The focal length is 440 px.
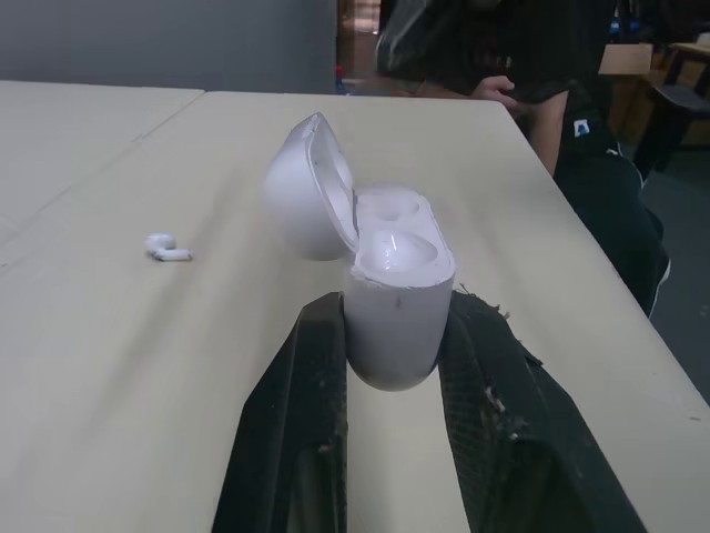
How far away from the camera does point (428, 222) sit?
0.285 ft

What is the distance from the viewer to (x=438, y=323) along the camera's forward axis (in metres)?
0.08

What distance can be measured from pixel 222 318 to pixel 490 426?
183mm

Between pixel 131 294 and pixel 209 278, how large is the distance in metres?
0.04

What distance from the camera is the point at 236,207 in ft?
1.04

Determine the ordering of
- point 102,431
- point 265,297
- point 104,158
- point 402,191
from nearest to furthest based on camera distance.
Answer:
point 402,191
point 102,431
point 265,297
point 104,158

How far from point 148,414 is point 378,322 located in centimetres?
14.3

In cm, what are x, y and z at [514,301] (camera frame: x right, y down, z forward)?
(8.6, 1.9, 23.7)

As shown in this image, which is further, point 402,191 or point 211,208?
point 211,208

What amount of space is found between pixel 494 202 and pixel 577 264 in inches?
3.29

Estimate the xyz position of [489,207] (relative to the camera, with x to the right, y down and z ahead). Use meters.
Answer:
(0.099, -0.044, 0.324)

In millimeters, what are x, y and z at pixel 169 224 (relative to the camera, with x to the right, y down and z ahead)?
(-124, -28, 290)

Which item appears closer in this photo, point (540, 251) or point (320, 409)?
point (320, 409)

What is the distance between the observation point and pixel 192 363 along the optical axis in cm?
19.9

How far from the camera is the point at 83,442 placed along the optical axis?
6.47 inches

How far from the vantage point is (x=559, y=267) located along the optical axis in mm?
266

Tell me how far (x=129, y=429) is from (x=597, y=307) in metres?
0.23

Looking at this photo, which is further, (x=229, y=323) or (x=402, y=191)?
(x=229, y=323)

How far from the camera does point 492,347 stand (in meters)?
0.07

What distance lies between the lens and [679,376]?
19.8cm

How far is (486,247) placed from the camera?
27.9cm

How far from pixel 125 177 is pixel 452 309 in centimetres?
34.8

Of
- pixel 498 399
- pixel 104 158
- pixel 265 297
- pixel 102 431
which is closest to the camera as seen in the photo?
pixel 498 399
